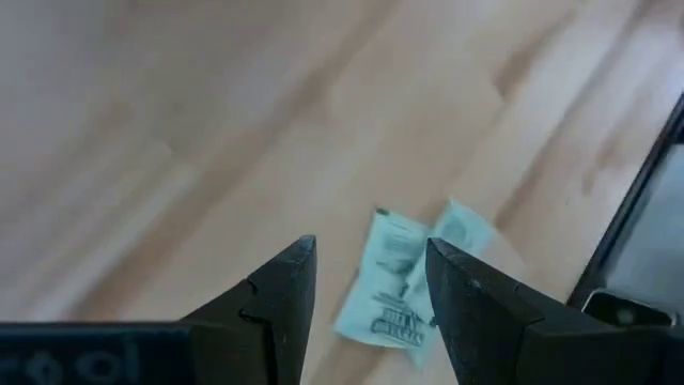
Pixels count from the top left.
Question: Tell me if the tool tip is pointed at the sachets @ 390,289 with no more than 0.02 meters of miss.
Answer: nope

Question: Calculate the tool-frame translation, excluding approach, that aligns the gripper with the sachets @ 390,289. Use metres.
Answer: 0.012 meters right, 0.045 meters down

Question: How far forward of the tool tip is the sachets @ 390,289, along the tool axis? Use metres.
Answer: 0.047 meters

